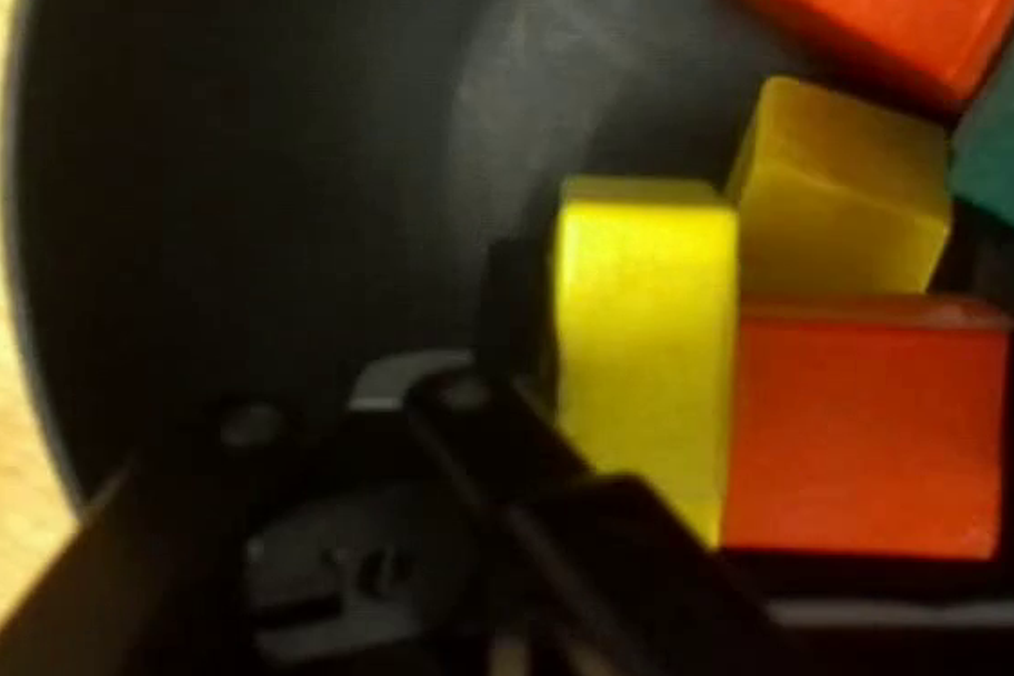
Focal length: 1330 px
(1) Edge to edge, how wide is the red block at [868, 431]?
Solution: Approximately 1.2 inches.
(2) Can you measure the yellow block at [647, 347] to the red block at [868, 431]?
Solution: Approximately 1.1 inches.
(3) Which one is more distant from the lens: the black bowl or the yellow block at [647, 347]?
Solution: The black bowl.
